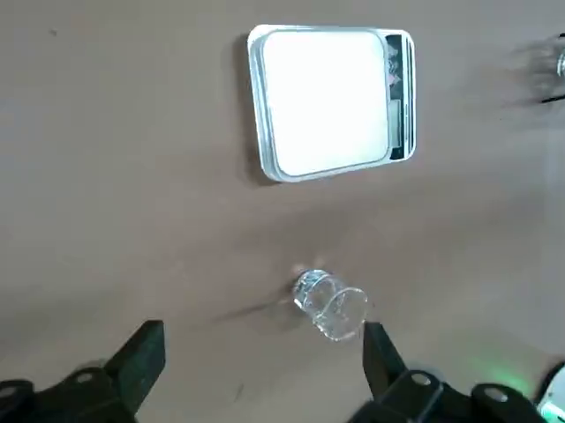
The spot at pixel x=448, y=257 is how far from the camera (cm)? About 51.0 cm.
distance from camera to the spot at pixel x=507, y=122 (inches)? About 20.1 in.
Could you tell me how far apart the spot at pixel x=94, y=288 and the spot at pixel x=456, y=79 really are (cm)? About 49.8 cm.
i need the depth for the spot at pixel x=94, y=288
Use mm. About 315 mm.
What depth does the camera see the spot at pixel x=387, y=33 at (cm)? About 37.5 cm.
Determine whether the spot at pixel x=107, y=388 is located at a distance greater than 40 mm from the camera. Yep.
